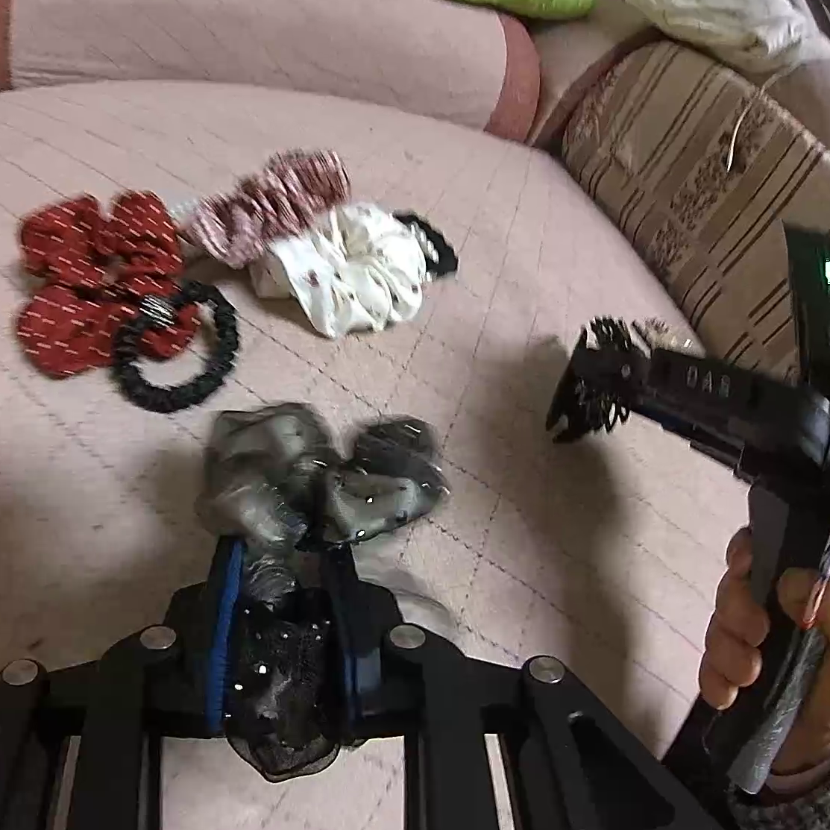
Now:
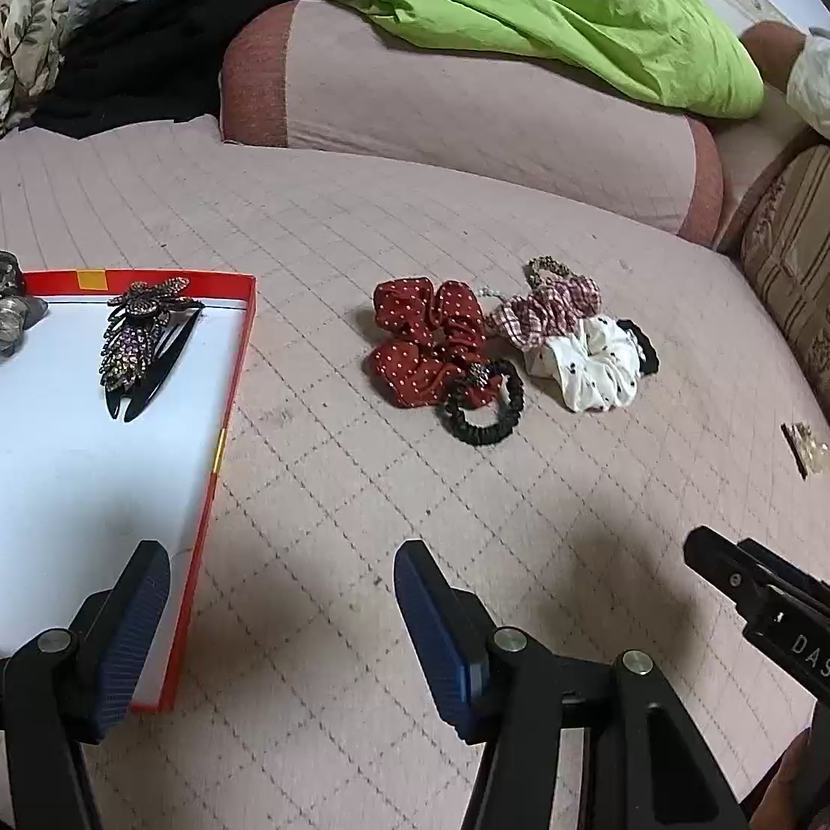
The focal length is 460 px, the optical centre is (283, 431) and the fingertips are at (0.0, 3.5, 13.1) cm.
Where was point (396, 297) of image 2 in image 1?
[39, 229]
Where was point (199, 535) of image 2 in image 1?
out of view
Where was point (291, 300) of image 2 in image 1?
out of view
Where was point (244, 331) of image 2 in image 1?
out of view
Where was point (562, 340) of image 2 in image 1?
[296, 242]
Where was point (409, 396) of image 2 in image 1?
[59, 361]
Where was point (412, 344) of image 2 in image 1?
[60, 288]
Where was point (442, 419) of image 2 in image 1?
[119, 384]
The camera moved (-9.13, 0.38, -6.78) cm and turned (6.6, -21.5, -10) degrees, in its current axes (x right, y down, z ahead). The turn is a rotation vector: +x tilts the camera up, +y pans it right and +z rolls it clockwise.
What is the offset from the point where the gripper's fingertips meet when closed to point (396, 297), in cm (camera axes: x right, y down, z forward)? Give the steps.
Same point in image 1: (39, 229)
Lens distortion: too large to triangulate
Estimated depth ≈ 26.8 cm
Right of the camera ≈ 6.9 cm
Down from the camera ≈ -8.2 cm
From the fingertips = (right, down, depth) - fingertips = (6.9, -8.2, 26.8) - (0.0, 3.5, 13.1) = (6.9, -11.7, 13.7) cm
If I closed now, would that point be between the fingertips? no
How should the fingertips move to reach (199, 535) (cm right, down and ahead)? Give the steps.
Same point in image 1: out of view, so can't triangulate
Estimated depth ≈ 20.5 cm
Right of the camera ≈ -3.9 cm
Down from the camera ≈ 4.8 cm
From the fingertips = (right, down, depth) - fingertips = (-3.9, 4.8, 20.5) - (0.0, 3.5, 13.1) = (-3.9, 1.3, 7.4) cm
If I closed now, would that point be between the fingertips? no
